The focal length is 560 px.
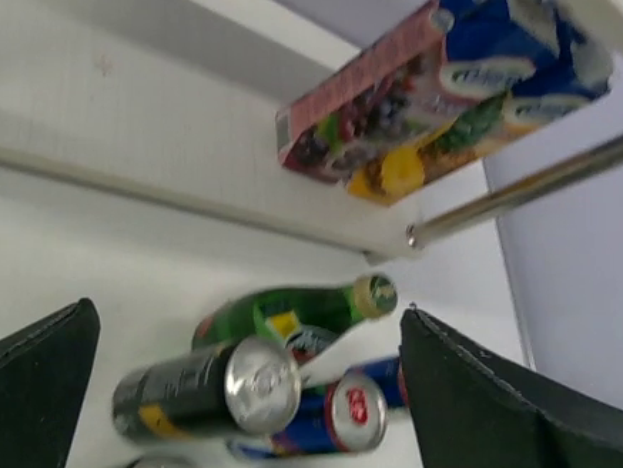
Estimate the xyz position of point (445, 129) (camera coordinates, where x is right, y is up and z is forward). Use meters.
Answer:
(0.110, 0.087, 0.477)

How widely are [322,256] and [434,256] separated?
0.672 ft

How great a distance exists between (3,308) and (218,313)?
154mm

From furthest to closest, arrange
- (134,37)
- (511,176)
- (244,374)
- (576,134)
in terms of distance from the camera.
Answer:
(511,176) → (576,134) → (134,37) → (244,374)

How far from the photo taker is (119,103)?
409 mm

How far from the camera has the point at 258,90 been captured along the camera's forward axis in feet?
1.701

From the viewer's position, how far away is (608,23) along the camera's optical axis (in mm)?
297

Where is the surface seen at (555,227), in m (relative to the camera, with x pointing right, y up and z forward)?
(0.377, 0.009, 0.895)

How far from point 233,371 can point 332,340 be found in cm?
10.4

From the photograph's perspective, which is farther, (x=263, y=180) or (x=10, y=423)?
(x=263, y=180)

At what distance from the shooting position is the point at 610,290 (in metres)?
0.819

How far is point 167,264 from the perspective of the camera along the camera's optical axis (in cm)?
46.4

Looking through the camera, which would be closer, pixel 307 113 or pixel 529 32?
pixel 529 32

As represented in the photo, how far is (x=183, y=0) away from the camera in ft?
1.621

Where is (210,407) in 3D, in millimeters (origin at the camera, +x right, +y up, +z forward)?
(-56, -96, 302)

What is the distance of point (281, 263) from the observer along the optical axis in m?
0.552

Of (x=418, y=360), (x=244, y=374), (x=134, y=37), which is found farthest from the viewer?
(x=134, y=37)

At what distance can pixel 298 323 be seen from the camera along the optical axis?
1.235 ft

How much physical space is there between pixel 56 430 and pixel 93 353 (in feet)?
0.099

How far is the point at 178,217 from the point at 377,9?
42.4cm

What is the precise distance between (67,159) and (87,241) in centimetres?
8.1

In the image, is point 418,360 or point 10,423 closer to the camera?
point 10,423

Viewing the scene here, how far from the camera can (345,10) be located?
0.734 meters
